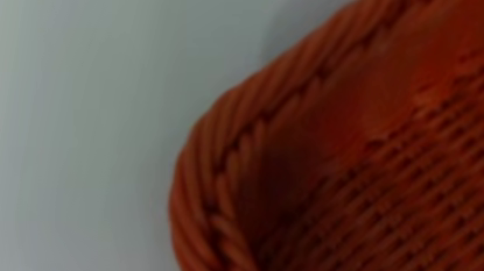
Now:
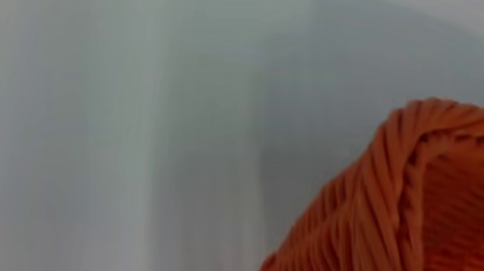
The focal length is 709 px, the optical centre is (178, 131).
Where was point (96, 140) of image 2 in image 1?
out of view
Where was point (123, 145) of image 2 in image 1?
out of view
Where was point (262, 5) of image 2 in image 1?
out of view
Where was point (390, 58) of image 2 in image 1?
out of view
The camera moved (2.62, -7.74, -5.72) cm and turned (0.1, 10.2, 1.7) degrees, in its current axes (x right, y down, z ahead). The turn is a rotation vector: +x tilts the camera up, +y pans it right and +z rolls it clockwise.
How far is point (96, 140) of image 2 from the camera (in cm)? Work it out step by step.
In image 1: out of view, so can't triangulate
Estimated depth ≈ 34.1 cm
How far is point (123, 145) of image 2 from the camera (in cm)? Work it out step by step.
In image 1: out of view, so can't triangulate
Estimated depth ≈ 34.5 cm
